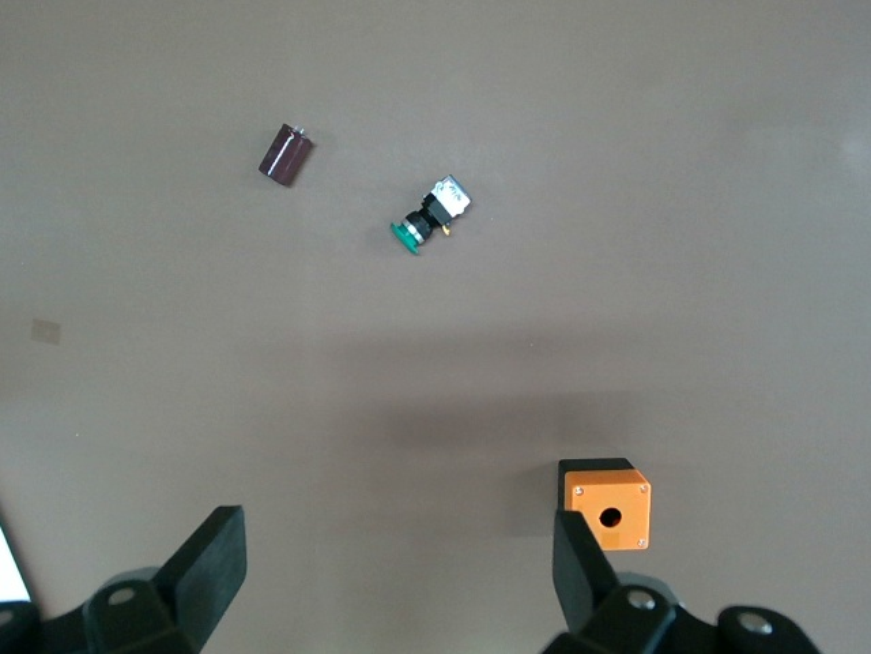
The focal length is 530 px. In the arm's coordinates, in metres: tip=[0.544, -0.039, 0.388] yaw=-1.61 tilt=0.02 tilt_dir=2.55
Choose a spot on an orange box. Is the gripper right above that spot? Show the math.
Orange box: at (606, 489)
Going straight down, the gripper lands at: (428, 337)
Gap right in the image ≈ 0.173 m
Gap up in the image ≈ -0.144 m
Image right, in the arm's axes = (cos(yaw), sin(yaw)) = (cos(-1.61), sin(-1.61)) = (-0.039, -0.999)
Image up, in the arm's axes = (-sin(yaw), cos(yaw)) = (0.999, -0.039)
Move = gap right · image right + gap up · image up = 0.173 · (-0.039, -0.999) + (-0.144) · (0.999, -0.039) = (-0.151, -0.167) m
New position = tip + move = (0.544, -0.039) + (-0.151, -0.167) = (0.393, -0.206) m
Distance to move = √((-0.151)² + (-0.167)²) = 0.225 m
Lined up (within 0.02 m)? 0.225 ≥ 0.02, so no
